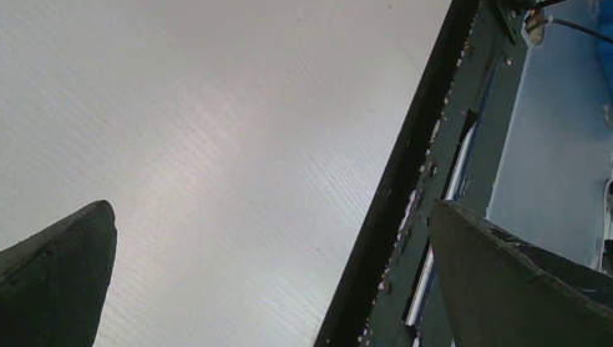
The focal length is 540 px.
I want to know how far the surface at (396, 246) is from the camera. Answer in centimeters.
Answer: 42.2
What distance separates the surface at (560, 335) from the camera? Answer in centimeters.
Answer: 8.4
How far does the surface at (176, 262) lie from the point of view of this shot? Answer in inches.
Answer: 10.7
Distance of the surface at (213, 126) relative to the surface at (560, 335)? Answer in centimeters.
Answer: 23.5
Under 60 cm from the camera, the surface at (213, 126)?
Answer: Yep.
